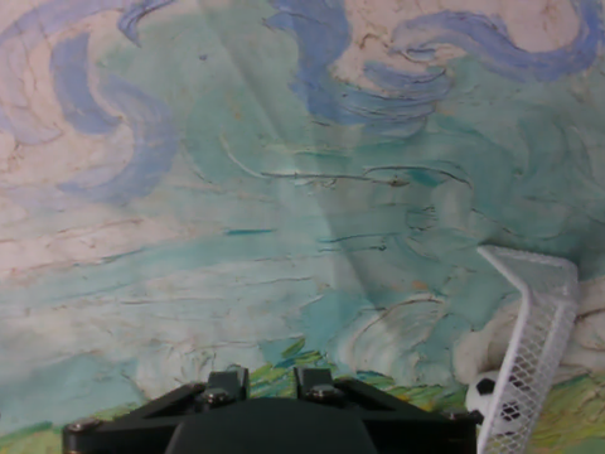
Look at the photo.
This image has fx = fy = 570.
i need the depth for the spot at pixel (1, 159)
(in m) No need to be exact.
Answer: 0.28 m.
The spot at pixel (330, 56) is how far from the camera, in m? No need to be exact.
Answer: Around 0.28 m.
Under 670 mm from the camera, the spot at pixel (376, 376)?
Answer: Yes
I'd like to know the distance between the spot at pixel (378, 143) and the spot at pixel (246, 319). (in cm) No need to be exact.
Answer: Roughly 12 cm in a straight line.
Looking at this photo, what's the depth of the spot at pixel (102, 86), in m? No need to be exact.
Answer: The camera is 0.28 m from the spot at pixel (102, 86).
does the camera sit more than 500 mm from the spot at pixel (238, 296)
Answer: No
